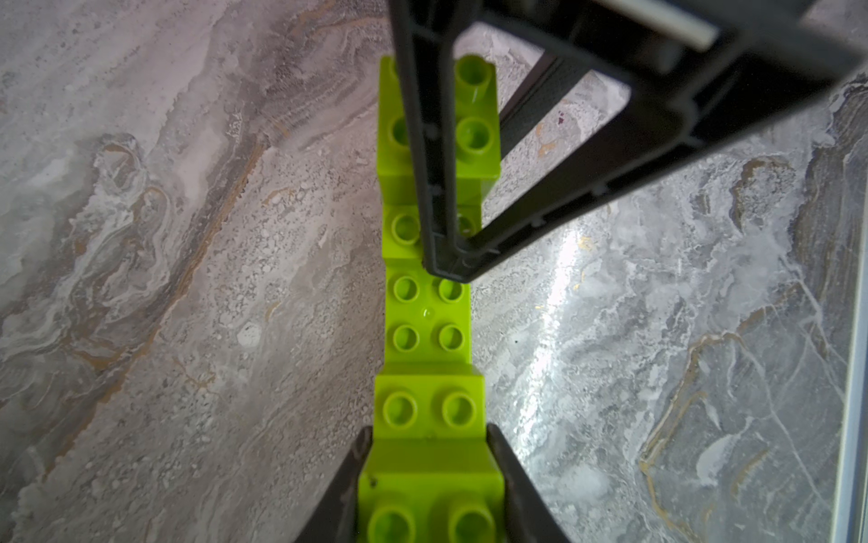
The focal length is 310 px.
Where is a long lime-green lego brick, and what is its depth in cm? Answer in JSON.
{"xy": [429, 485], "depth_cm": 6.5}
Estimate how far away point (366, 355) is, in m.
0.145
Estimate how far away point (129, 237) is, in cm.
14.1
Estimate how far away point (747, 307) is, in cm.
16.8
